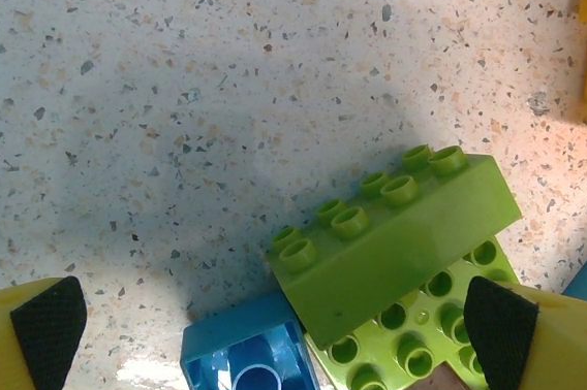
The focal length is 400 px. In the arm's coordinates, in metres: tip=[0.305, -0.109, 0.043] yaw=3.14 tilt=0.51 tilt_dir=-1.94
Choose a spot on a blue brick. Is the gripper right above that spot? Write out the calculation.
Blue brick: at (245, 354)
Where the gripper would land: (264, 279)
Offset right in the image ≈ -0.005 m
Offset up in the image ≈ -0.021 m
Image right, in the arm's axes = (cos(yaw), sin(yaw)) = (cos(3.14), sin(3.14)) = (-1.000, 0.002)
Image up, in the arm's axes = (-sin(yaw), cos(yaw)) = (-0.002, -1.000)
Move = offset right × image right + offset up × image up = -0.005 × (-1.000, 0.002) + (-0.021) × (-0.002, -1.000) = (0.005, 0.021) m
Goal = tip + move = (0.305, -0.109) + (0.005, 0.021) = (0.310, -0.088) m
Length of the move = √(0.005² + 0.021²) = 0.022 m
Lined up (within 0.02 m)? 0.022 ≥ 0.02, so no
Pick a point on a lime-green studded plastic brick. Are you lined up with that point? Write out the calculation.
Lime-green studded plastic brick: at (374, 246)
Where the gripper would land: (264, 279)
Offset right in the image ≈ 0.025 m
Offset up in the image ≈ 0.011 m
Image right, in the arm's axes = (cos(yaw), sin(yaw)) = (cos(3.14), sin(3.14)) = (-1.000, 0.002)
Image up, in the arm's axes = (-sin(yaw), cos(yaw)) = (-0.002, -1.000)
Move = offset right × image right + offset up × image up = 0.025 × (-1.000, 0.002) + 0.011 × (-0.002, -1.000) = (-0.025, -0.011) m
Goal = tip + move = (0.305, -0.109) + (-0.025, -0.011) = (0.280, -0.120) m
Length of the move = √((-0.025)² + (-0.011)²) = 0.027 m
Lined up (within 0.02 m)? 0.027 ≥ 0.02, so no
